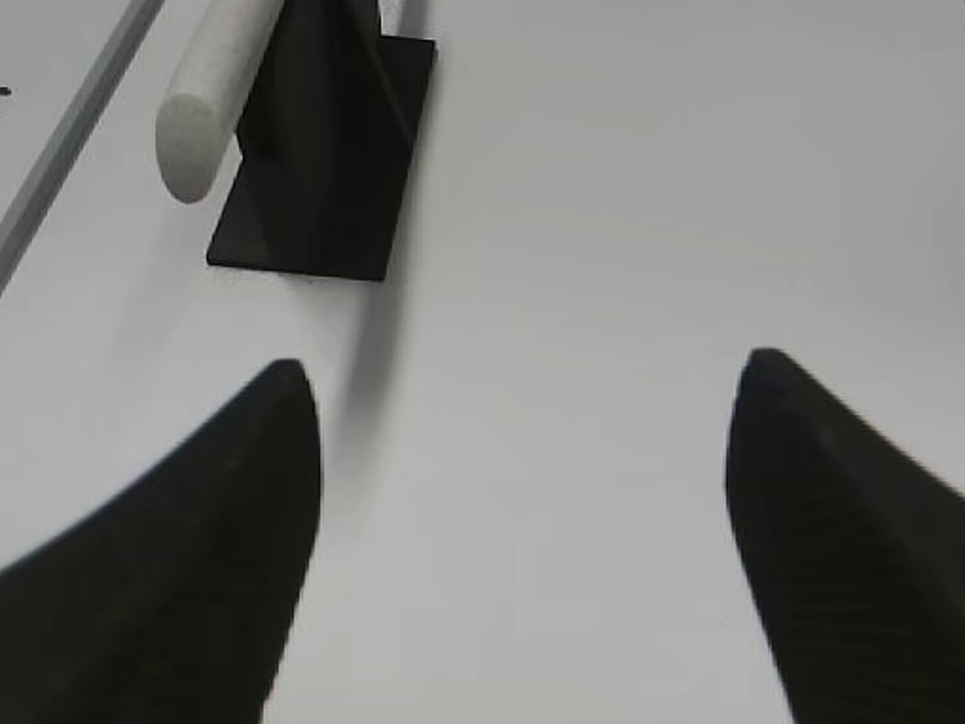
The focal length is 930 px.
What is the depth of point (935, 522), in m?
0.079
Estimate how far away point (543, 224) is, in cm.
44.0
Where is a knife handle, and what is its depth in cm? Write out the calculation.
Pixel: (222, 55)
Edges: (194, 35), (258, 62)
Apparent size = √((258 − 194)² + (62 − 35)²) = 69 px
Real size ≈ 2.1 cm
Depth = focal length × real size ÷ apparent size = 930 × 2.1 ÷ 69 = 28.3 cm
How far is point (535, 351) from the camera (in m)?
0.398
